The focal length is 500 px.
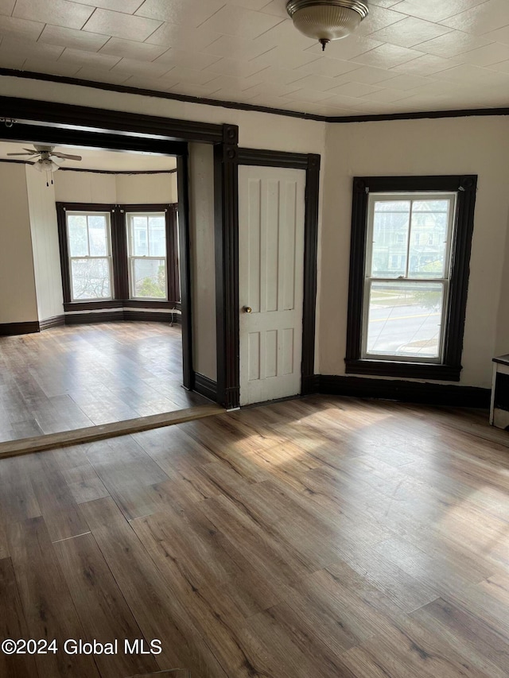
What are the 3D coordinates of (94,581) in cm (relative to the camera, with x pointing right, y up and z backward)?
(-76, -115, -236)

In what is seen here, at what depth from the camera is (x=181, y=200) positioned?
16.5 feet

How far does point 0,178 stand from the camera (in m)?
7.87

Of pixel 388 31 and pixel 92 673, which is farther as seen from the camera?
pixel 388 31

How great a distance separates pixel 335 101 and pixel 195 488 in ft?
10.9

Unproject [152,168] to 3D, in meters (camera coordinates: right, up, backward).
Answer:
(-1.89, 3.15, -9.19)

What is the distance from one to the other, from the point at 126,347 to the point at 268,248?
3.51 metres

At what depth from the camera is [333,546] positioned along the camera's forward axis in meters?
2.63

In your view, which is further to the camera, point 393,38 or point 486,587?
point 393,38

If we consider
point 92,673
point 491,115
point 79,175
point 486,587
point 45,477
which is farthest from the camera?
point 79,175

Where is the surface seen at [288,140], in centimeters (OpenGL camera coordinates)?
(31, 185, -462)

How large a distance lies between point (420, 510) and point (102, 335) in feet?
21.3

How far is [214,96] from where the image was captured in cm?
404

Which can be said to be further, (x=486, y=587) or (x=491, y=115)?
(x=491, y=115)

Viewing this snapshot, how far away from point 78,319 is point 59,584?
771 cm

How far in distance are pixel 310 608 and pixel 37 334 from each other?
741cm

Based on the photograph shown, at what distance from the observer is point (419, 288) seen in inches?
190

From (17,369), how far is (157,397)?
216cm

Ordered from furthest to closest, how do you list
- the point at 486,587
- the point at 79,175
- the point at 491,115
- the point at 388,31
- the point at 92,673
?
the point at 79,175
the point at 491,115
the point at 388,31
the point at 486,587
the point at 92,673

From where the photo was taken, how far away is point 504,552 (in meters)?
2.60

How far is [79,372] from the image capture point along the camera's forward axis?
599 cm

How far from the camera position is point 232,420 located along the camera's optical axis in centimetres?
448

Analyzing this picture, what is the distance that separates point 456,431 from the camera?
13.8 ft
